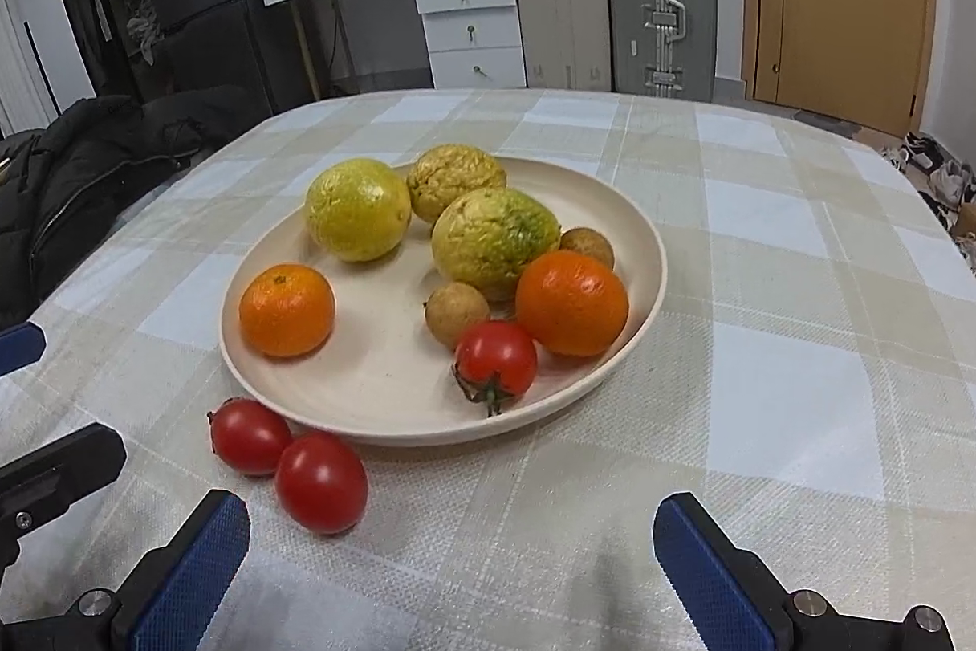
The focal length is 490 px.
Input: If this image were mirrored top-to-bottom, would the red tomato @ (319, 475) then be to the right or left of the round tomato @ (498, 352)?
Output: Left.
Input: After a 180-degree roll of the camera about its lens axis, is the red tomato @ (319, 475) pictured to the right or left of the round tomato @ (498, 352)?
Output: Right.
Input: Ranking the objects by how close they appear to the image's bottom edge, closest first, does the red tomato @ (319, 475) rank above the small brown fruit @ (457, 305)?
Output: Yes.
